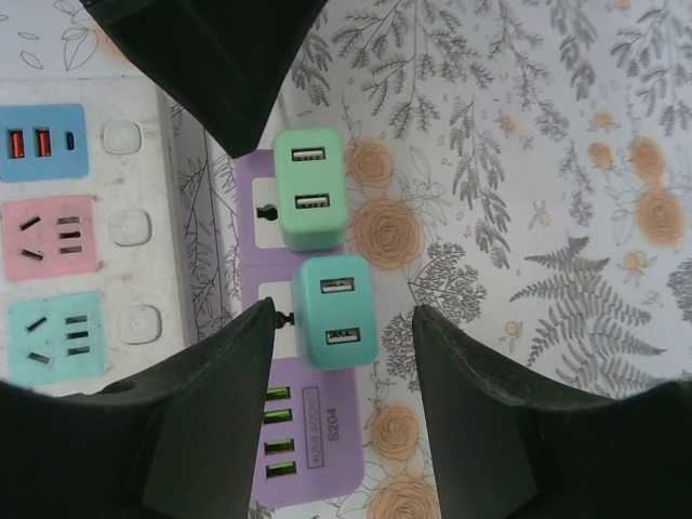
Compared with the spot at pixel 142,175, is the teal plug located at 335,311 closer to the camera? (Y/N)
Y
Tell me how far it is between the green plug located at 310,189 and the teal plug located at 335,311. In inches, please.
approx. 1.8 inches
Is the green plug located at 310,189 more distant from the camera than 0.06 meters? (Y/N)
Y
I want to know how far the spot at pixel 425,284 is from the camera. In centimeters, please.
approx. 24.0 centimeters
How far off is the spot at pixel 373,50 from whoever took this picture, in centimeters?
approx. 25.9 centimeters
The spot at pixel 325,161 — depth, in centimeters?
approx. 15.6 centimeters
